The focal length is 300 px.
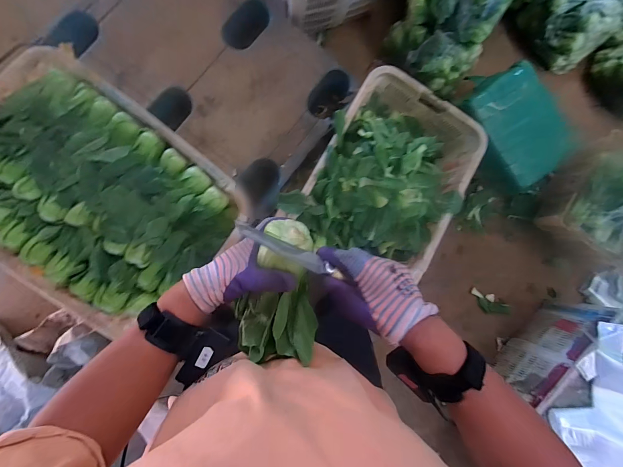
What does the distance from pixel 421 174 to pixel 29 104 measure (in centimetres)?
109.8

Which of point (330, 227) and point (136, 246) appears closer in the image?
point (136, 246)

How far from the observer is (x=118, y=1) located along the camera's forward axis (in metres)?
1.068

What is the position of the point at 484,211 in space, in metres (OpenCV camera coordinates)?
(0.824, -0.106, 1.432)

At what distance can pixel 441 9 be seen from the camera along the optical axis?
1.057 m

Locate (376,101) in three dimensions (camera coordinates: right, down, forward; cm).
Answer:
(24.5, -49.7, 112.8)

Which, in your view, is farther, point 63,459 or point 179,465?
point 63,459

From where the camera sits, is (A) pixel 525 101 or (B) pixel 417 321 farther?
(A) pixel 525 101

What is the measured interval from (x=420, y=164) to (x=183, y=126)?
0.858 meters

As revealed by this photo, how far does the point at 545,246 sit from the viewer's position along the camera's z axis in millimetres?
1342

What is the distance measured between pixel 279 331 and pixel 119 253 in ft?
1.915

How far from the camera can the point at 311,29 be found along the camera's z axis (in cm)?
126.1

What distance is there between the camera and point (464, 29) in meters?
1.092

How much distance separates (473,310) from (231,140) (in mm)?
1278

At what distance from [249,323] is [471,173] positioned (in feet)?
3.053

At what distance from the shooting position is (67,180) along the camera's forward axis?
727 millimetres

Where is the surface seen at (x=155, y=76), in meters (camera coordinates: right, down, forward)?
(-0.567, -0.572, 1.093)

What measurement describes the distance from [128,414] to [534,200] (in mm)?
1602

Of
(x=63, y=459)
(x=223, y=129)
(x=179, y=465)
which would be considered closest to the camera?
(x=179, y=465)

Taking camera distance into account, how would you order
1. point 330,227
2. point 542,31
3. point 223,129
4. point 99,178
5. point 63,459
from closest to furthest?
point 63,459
point 99,178
point 330,227
point 223,129
point 542,31

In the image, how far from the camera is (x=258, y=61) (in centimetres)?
114.8

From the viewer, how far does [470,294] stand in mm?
1353

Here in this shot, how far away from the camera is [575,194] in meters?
1.142
